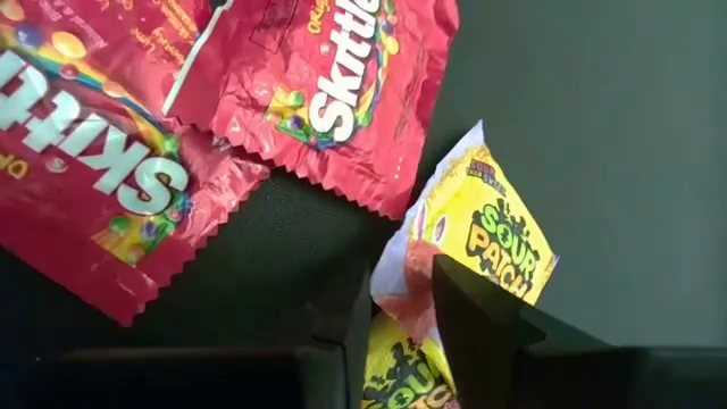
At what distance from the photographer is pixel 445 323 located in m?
0.091

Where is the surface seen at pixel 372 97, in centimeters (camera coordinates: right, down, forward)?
(0.1, -3.2, 11.0)

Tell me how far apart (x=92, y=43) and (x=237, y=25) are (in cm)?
3.2

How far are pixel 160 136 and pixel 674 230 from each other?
28.4cm

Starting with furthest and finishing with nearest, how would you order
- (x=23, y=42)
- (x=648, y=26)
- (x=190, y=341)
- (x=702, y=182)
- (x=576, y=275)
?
(x=702, y=182), (x=648, y=26), (x=576, y=275), (x=190, y=341), (x=23, y=42)

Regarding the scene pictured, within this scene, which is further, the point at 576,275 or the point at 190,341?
the point at 576,275

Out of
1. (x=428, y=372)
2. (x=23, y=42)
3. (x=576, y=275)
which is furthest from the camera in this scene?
(x=576, y=275)

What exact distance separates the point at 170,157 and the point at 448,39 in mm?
100

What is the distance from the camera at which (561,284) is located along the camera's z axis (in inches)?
6.70

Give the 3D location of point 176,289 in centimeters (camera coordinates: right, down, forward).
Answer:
(-4.7, 2.1, 9.0)

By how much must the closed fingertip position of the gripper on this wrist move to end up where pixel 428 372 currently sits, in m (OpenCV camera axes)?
(0.008, 0.033, 0.005)

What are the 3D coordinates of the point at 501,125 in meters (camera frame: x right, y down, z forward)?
(0.054, -0.033, 0.150)

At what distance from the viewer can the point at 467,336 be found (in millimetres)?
77

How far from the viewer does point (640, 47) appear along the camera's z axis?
0.211 metres

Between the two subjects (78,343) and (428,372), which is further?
(428,372)

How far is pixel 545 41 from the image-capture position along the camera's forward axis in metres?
0.166

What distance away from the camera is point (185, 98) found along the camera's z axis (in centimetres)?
8.6

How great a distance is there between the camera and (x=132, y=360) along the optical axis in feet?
0.116

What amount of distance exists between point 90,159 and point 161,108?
0.72 inches

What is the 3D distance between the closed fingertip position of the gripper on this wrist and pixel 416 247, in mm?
8

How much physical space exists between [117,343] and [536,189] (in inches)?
6.20

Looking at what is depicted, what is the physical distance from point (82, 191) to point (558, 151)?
17.6 cm

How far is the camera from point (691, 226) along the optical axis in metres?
0.243

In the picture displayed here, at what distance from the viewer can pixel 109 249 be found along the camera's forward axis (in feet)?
0.266

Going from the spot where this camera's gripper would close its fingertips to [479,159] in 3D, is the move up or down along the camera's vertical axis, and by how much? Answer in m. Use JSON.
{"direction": "up", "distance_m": 0.035}

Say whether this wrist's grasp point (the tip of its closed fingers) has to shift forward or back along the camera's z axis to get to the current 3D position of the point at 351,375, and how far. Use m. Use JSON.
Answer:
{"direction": "back", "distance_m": 0.026}

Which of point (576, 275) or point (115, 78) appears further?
point (576, 275)
